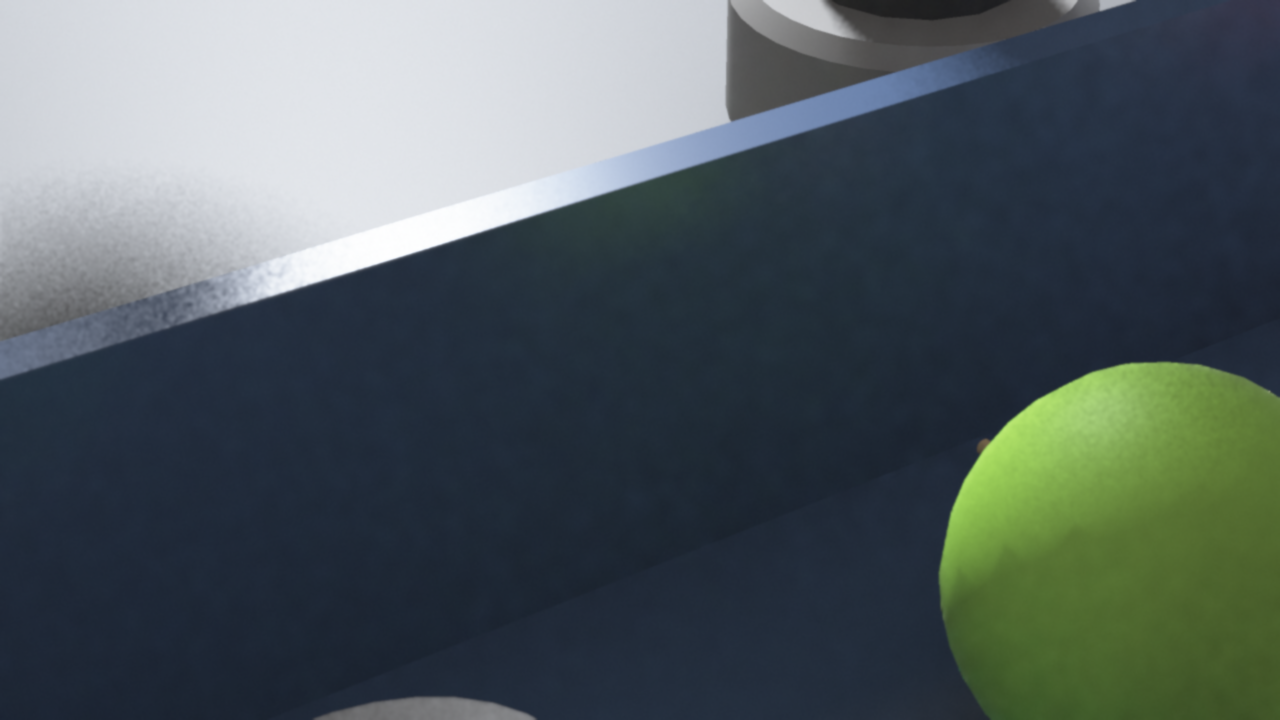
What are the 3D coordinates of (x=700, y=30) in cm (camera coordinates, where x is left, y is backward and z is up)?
(-1.4, -55.9, 7.9)

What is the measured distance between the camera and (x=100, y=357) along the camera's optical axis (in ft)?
0.999

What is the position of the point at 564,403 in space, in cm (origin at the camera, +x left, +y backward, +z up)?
(1.1, -35.4, -0.7)

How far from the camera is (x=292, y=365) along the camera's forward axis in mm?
322

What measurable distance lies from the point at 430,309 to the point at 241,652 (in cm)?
5.8

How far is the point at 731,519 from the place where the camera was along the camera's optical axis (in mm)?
387

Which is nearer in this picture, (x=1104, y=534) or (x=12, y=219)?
(x=1104, y=534)

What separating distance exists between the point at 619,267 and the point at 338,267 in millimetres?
46

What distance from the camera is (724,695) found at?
1.166ft

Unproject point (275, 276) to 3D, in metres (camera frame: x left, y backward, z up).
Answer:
(0.050, -0.319, 0.011)

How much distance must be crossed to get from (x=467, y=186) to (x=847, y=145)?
15.0 cm

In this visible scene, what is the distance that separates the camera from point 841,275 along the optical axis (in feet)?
1.226

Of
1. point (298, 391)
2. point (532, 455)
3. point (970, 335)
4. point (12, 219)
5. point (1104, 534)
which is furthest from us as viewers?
point (12, 219)

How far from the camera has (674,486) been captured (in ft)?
1.232

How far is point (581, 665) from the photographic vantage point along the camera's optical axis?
0.361m

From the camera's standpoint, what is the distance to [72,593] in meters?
0.320

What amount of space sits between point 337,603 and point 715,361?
0.070 m

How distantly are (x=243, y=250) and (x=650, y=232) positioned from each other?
0.150m

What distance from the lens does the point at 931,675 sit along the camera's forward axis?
0.359 metres

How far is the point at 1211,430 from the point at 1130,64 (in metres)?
0.098

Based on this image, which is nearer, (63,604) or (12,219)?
(63,604)

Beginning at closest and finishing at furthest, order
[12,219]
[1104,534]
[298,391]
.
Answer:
[1104,534] < [298,391] < [12,219]

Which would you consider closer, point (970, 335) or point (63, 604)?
point (63, 604)
